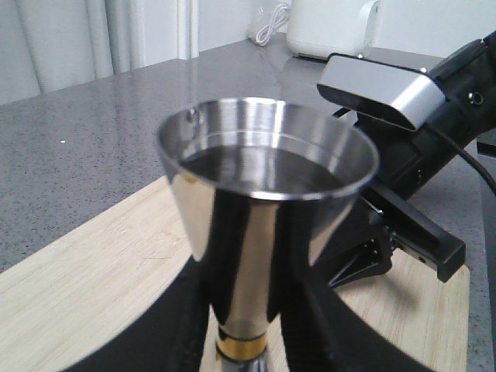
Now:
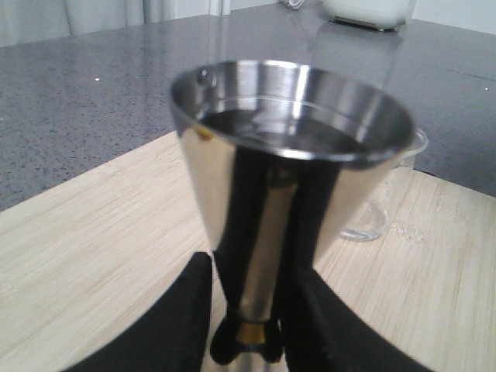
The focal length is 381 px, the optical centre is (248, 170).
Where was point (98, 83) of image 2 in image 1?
[63, 146]
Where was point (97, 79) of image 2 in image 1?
[62, 141]
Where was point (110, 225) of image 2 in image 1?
[58, 302]
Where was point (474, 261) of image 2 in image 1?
[379, 312]
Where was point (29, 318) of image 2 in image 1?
out of view
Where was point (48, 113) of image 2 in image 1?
[13, 183]
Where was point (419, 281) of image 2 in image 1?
hidden
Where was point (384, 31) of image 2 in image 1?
hidden
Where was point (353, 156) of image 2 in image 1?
moved
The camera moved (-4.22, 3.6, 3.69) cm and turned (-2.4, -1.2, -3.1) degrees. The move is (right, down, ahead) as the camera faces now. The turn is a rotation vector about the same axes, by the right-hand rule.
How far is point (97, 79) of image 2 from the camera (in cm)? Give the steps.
Same point in image 1: (62, 141)
Lens distortion: small
With the camera's turn undone = (62, 141) rotated by (2.4, 1.2, 3.1) degrees = (73, 115)
Parallax in y = 115 - 79 = 36 px
Pixels from centre = 115 - 170 = -55 px
Depth = (focal length * move down - pixels from centre * move ahead) / parallax = (381 * 3.6 - (-55) * 3.69) / 36 = (1371.6 - (-202.95)) / 36 = 1574.55 / 36 = 43.7 cm
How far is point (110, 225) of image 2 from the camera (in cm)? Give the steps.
Same point in image 1: (58, 302)
Lens distortion: small
With the camera's turn undone = (58, 302) rotated by (2.4, 1.2, 3.1) degrees = (64, 273)
Parallax in y = 273 - 225 = 48 px
Pixels from centre = 273 - 170 = 103 px
Depth = (focal length * move down - pixels from centre * move ahead) / parallax = (381 * 3.6 - 103 * 3.69) / 48 = (1371.6 - 380.07) / 48 = 991.53 / 48 = 20.7 cm
